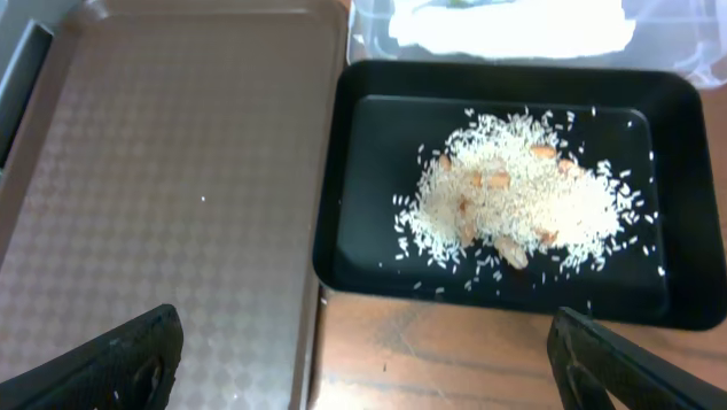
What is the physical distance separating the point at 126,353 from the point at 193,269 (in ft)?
0.821

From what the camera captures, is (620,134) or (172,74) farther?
(172,74)

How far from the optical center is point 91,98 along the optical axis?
0.361 meters

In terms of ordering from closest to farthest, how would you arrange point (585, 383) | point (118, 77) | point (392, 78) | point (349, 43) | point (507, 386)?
point (585, 383)
point (507, 386)
point (392, 78)
point (349, 43)
point (118, 77)

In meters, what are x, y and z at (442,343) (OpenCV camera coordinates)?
(0.059, 0.104, 0.279)

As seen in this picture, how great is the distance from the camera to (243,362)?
0.283 metres

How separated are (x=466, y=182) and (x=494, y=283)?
0.082 m

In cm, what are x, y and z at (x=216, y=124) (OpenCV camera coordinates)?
(-13.6, -7.4, 34.1)

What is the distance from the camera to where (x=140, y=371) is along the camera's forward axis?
0.263 ft

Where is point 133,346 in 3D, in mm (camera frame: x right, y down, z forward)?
(-48, 29, 77)

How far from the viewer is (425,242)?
0.974 ft

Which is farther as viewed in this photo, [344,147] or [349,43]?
[349,43]

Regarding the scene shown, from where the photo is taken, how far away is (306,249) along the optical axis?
30.3 centimetres

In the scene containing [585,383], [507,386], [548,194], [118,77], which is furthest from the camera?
[118,77]

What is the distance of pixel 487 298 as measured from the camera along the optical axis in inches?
11.11

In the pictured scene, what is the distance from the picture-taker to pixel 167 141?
340mm

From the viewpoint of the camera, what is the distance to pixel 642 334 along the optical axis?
0.267m

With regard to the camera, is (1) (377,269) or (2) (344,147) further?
(2) (344,147)

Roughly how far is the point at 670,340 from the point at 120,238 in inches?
17.23

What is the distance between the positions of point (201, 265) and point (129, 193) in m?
0.100

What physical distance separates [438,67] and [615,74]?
133 mm

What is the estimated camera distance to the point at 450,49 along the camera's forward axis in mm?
322
